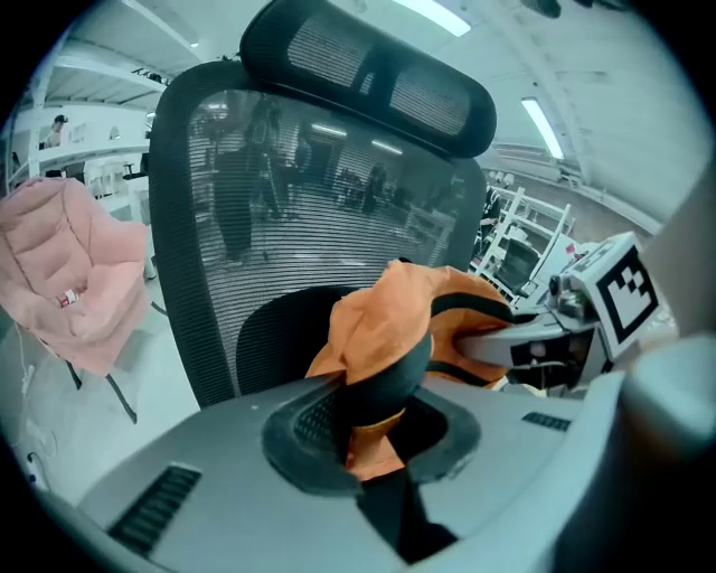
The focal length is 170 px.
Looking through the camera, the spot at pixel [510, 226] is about 2590 millimetres away.
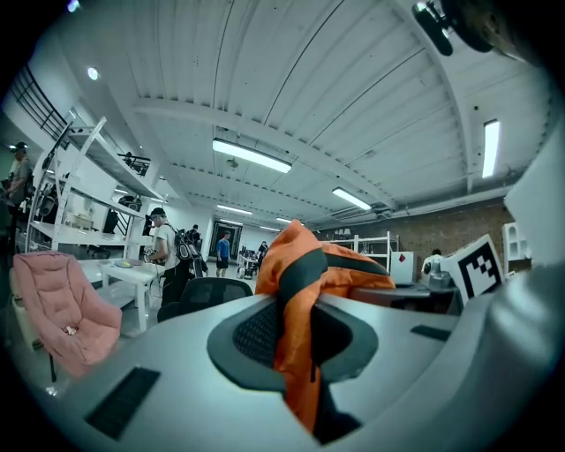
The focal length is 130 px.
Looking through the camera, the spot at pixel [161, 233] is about 1110 millimetres away.
